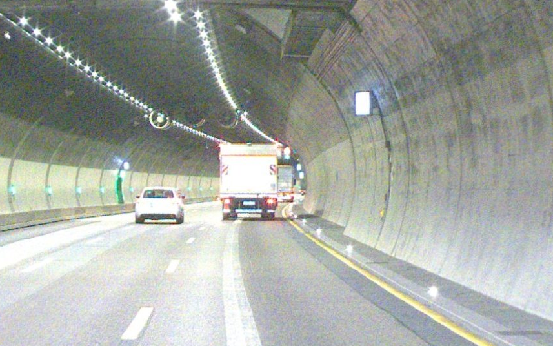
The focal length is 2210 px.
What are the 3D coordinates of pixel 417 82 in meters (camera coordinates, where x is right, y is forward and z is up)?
(2.73, 42.98, 1.75)

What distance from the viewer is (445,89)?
3849 centimetres

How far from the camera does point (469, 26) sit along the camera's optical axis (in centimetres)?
3152

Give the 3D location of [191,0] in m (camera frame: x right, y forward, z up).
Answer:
(-1.63, 42.40, 3.26)

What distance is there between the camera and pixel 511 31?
28.3 m

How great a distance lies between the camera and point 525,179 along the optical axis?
1168 inches

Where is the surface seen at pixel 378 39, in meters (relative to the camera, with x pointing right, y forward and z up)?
(2.10, 45.66, 2.73)

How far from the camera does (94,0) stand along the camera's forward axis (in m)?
45.4

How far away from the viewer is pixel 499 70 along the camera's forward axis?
3094 centimetres

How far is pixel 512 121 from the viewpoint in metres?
30.5

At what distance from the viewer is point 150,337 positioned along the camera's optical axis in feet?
73.9

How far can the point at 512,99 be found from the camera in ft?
98.6
